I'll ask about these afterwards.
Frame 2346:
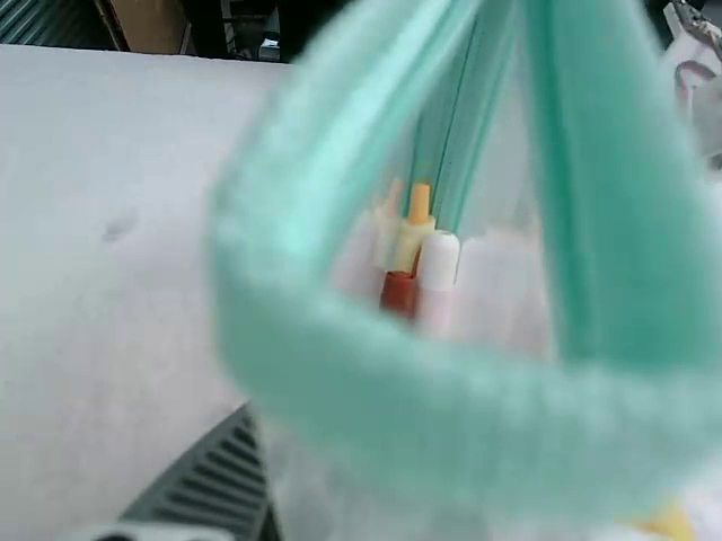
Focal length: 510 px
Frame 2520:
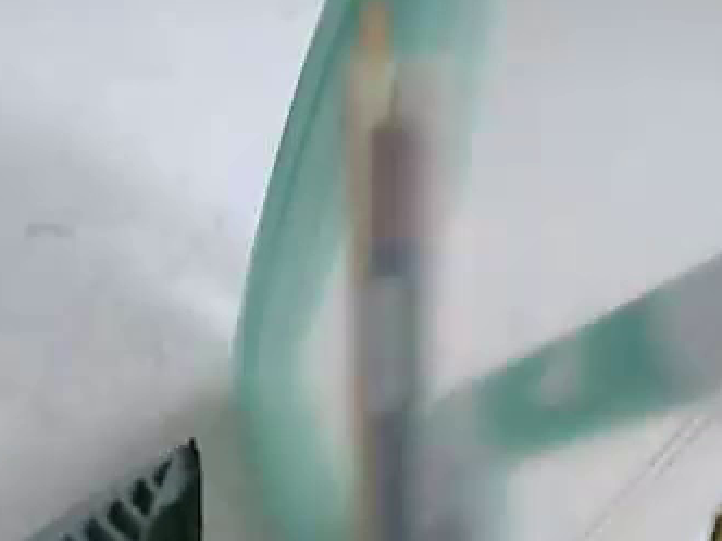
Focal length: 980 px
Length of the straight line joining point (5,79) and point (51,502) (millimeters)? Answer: 192mm
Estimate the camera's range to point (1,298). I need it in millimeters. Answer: 321mm
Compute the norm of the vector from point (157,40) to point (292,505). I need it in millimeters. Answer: 225mm
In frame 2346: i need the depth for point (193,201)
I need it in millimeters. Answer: 347mm
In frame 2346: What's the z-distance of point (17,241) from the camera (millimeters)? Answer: 310mm
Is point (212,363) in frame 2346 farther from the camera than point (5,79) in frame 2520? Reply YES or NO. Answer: NO
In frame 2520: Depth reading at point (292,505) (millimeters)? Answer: 288mm
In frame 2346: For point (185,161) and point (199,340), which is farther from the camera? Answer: point (185,161)
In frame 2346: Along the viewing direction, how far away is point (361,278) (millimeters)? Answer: 316mm
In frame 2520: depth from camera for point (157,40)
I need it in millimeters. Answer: 419mm
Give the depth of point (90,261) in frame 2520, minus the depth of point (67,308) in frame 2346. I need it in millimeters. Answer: 52mm
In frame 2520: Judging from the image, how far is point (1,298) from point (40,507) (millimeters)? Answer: 79mm
